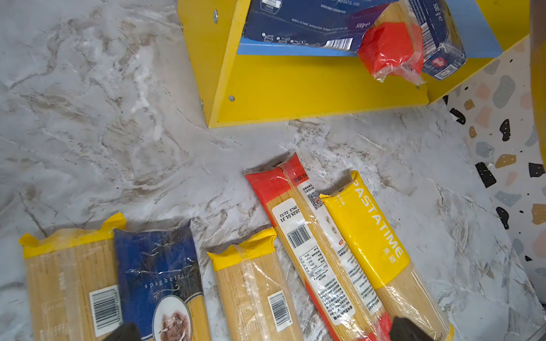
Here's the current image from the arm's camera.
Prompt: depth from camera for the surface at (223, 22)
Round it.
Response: 10 in

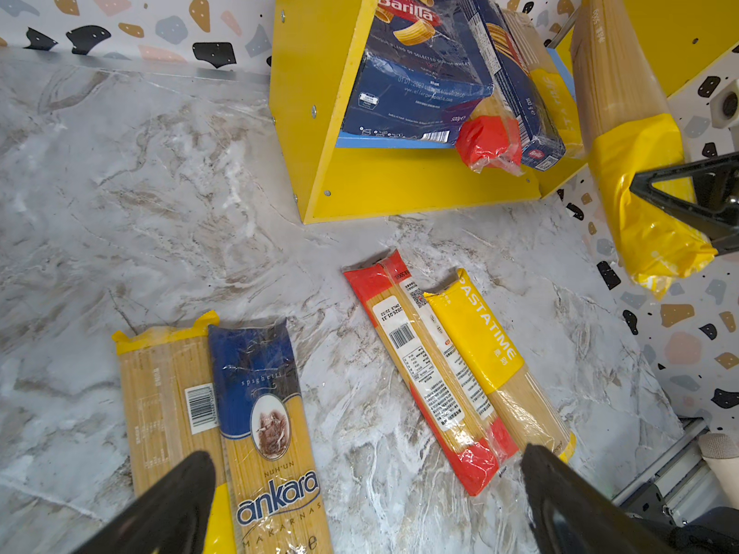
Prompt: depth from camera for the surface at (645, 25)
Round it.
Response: 18 in

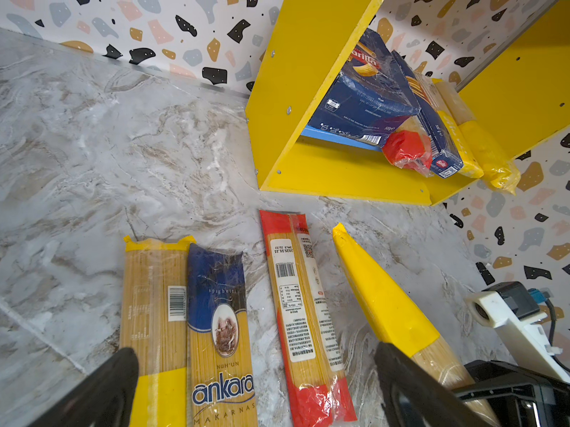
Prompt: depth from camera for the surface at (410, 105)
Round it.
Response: 14 in

